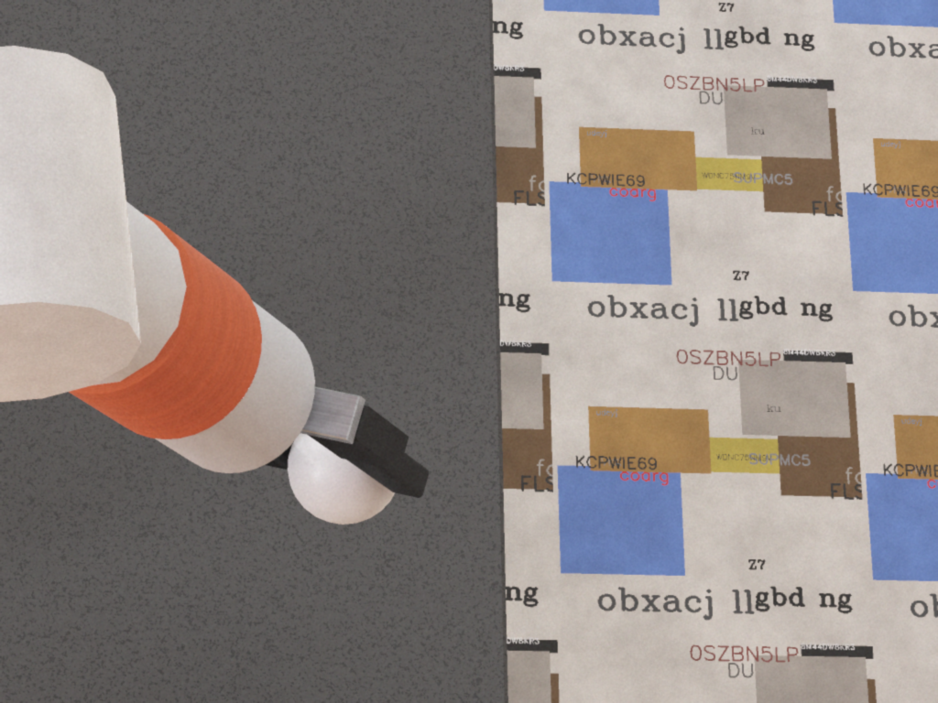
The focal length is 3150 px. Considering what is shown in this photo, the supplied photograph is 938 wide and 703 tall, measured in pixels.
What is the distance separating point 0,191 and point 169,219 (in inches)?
20.04

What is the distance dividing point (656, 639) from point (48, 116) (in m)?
1.237

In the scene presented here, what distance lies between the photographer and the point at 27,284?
0.889 m

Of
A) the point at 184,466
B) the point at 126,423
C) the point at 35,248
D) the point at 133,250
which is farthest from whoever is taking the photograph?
the point at 184,466

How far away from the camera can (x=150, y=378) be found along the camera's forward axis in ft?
3.249

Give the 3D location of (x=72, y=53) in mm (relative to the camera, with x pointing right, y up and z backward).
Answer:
(-180, 136, -1434)

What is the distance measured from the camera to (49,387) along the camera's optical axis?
94.8cm

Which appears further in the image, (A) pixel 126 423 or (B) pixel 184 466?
(B) pixel 184 466

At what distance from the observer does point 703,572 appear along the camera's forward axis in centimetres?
212.1

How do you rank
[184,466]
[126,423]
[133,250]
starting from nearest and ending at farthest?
1. [133,250]
2. [126,423]
3. [184,466]

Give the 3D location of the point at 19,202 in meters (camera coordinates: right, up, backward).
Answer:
(-0.128, 0.042, -0.899)

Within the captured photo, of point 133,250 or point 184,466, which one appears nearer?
point 133,250

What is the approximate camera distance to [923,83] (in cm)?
228.7

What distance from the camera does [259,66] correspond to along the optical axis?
56.81 inches

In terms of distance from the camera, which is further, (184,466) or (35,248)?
(184,466)

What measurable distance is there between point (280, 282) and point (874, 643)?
0.829 metres

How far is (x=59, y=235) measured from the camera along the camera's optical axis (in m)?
0.900

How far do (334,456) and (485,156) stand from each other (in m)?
0.304

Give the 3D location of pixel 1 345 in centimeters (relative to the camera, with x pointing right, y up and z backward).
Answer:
(-13.6, 0.2, -91.3)

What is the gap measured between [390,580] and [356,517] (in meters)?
0.179

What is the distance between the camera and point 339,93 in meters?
1.442

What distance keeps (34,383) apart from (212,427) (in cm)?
11.2

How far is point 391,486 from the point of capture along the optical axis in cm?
116.5
